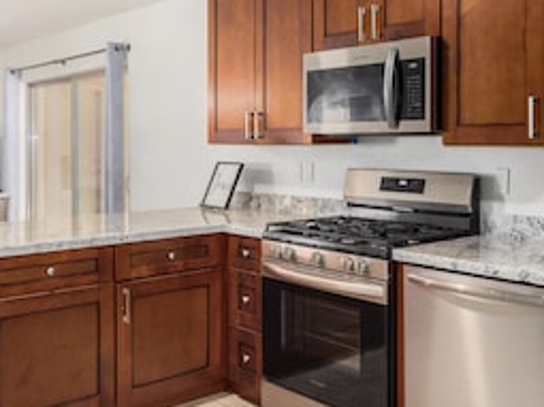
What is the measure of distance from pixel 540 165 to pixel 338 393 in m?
1.26

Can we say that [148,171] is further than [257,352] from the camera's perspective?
Yes

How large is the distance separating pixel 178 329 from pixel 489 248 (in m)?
1.54

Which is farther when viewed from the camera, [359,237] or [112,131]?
[112,131]

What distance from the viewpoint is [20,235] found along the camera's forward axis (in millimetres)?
2980

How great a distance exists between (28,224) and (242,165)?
1362 millimetres

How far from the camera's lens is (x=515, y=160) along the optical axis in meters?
2.89

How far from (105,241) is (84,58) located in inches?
127

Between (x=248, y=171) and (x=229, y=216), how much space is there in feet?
1.73

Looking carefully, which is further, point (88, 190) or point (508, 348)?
point (88, 190)

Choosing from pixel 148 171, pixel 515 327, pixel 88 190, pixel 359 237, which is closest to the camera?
pixel 515 327

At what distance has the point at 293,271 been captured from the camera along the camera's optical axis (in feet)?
9.81

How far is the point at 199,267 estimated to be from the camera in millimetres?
3398

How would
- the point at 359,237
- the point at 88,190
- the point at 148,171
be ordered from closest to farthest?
the point at 359,237, the point at 148,171, the point at 88,190

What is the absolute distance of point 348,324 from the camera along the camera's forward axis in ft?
9.17

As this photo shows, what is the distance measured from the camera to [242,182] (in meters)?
4.31

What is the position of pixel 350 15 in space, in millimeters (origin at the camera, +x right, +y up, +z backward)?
(368, 885, -3104)

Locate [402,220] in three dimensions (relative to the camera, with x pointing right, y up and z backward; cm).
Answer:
(62, -7, -325)

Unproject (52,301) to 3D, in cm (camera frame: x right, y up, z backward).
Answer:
(-94, -41, -288)

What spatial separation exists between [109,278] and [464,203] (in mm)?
1608

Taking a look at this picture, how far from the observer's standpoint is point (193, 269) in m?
3.37

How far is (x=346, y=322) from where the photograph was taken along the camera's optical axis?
2.80 meters

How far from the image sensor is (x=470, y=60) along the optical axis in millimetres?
2660
